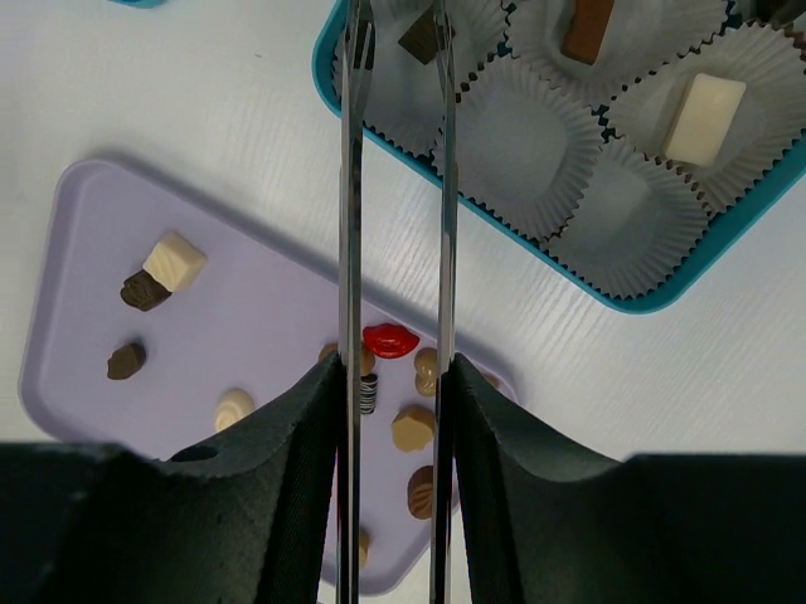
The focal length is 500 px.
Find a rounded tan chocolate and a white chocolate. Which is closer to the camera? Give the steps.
Rounded tan chocolate: at (412, 427), depth ≈ 29.5 cm
White chocolate: at (712, 100), depth ≈ 20.9 cm
Depths: 20.9 < 29.5
Closer to the camera: white chocolate
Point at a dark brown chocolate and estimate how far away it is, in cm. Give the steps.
Location: (144, 292)
Edges: (127, 279), (156, 305)
Span in pixels = √((156 - 127)² + (305 - 279)²) = 39 px
True span ≈ 2.2 cm
Distance = focal length × true span / span in pixels = 500 × 2.2 / 39 = 28.2 cm
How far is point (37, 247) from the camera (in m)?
0.31
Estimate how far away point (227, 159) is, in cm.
27.3
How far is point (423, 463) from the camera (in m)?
0.32
